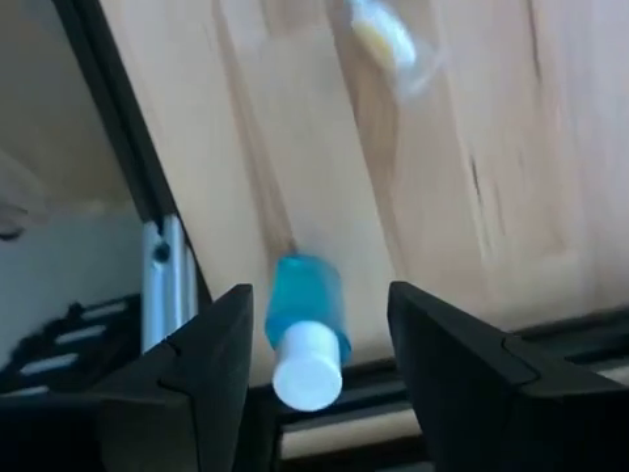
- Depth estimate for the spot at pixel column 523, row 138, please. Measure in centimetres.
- Around 21.0 cm.
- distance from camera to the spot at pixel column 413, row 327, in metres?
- Estimated at 0.092 m.
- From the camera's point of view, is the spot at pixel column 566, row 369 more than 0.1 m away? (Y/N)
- N
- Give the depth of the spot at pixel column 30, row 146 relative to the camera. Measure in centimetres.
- 44.5 cm from the camera.
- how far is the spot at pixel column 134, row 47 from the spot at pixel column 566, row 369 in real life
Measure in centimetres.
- About 21.3 cm.
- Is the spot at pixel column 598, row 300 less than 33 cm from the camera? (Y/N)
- Y
